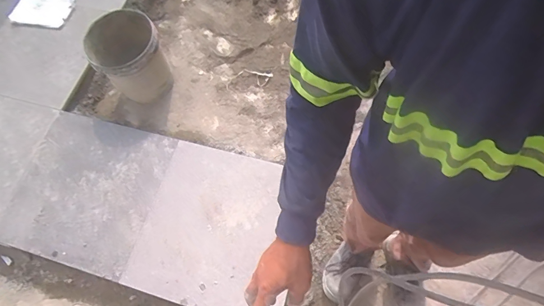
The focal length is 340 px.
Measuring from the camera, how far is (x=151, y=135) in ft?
4.790

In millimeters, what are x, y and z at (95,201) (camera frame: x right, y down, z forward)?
(-712, 196, 1350)

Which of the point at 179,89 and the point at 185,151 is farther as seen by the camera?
the point at 179,89

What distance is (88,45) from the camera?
138.8 centimetres

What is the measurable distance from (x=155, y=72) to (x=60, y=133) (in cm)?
49.5

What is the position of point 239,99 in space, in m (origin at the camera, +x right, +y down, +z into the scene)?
(-0.155, -0.252, 1.620)

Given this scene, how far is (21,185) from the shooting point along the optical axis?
143.4cm

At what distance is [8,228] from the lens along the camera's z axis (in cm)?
133.0

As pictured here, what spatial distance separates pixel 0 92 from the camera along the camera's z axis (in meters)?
1.593

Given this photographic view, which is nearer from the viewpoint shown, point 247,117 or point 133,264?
point 133,264

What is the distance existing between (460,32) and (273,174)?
1.158 meters

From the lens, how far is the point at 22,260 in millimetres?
1304

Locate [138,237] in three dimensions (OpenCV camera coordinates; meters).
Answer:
(-0.509, 0.321, 1.285)

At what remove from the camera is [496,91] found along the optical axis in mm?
228

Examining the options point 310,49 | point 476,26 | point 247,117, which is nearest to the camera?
point 476,26

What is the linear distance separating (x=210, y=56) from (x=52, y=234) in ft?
3.485

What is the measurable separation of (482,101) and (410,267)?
1.021 m

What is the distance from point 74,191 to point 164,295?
580 mm

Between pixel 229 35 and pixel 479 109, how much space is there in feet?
5.478

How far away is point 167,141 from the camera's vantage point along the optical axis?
1.436 m

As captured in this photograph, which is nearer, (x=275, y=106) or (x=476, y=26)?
(x=476, y=26)

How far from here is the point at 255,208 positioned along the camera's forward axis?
129.0cm

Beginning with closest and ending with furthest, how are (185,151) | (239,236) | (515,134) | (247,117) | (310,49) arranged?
(515,134) < (310,49) < (239,236) < (185,151) < (247,117)
